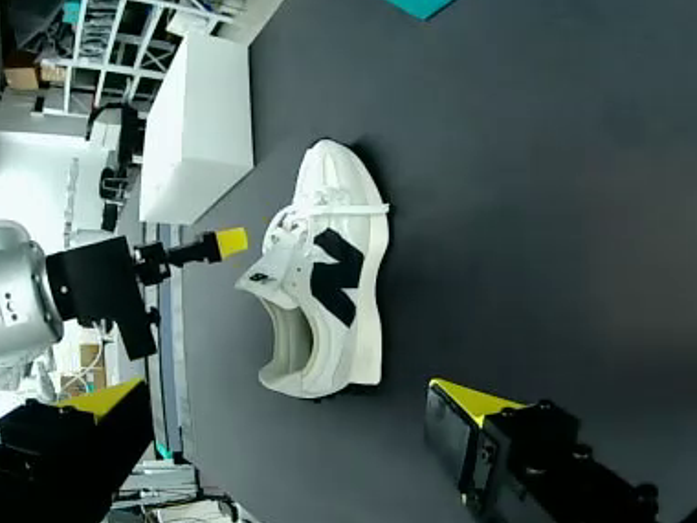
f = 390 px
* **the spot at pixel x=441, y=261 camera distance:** 36.2 centimetres
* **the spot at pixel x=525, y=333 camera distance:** 29.1 centimetres
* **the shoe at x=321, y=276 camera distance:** 37.8 centimetres
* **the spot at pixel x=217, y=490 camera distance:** 179.8 centimetres
